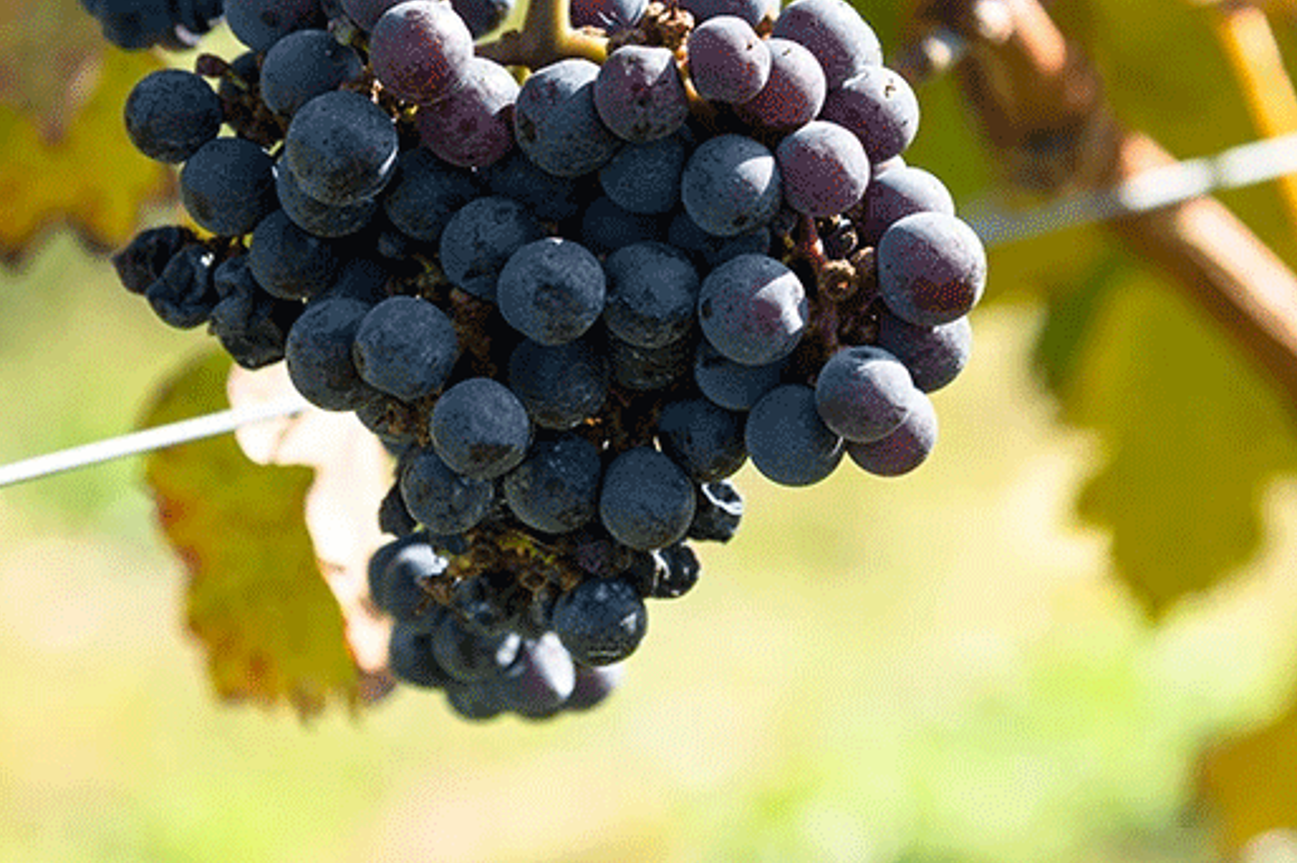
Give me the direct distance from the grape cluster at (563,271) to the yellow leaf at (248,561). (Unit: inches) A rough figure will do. Straight line: 5 in.
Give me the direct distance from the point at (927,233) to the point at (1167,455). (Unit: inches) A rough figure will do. Straight line: 11 in.
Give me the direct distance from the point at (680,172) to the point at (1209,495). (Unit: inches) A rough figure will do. Straight line: 11 in.
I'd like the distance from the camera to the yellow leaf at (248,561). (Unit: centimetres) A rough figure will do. Somewhere near 47 cm.
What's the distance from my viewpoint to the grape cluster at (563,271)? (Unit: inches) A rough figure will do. Approximately 14 in.
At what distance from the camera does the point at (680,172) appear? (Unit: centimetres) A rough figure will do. It's roughly 37 cm from the lens.
